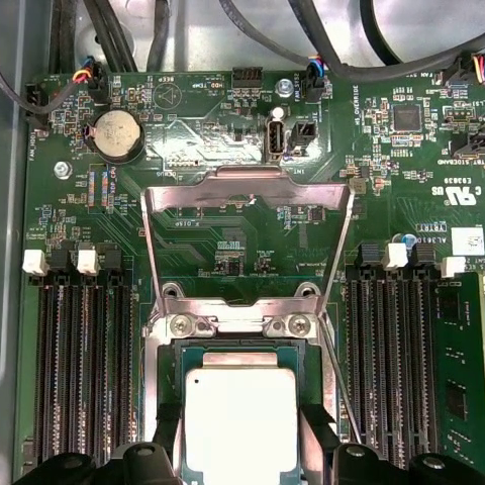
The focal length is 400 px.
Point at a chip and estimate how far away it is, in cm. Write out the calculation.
Location: (407, 118)
Opposite edges: (393, 118), (420, 118)
Span in the image = 420 - 393 = 27 px
True span: about 1.1 cm
Distance = focal length * true span / span in the image = 400 * 1.1 / 27 = 16.3 cm
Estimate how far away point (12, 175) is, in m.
0.164
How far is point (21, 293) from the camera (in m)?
0.163
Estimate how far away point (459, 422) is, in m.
0.139
